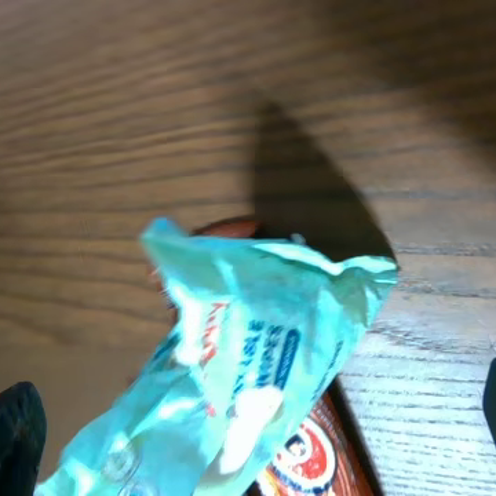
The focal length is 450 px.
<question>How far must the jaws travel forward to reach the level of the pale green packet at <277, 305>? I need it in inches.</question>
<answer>1.5</answer>
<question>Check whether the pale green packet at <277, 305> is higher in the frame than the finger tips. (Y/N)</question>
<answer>Y.</answer>
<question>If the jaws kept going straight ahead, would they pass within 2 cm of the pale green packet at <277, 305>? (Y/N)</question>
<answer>Y.</answer>
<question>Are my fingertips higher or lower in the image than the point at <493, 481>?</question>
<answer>Higher.</answer>
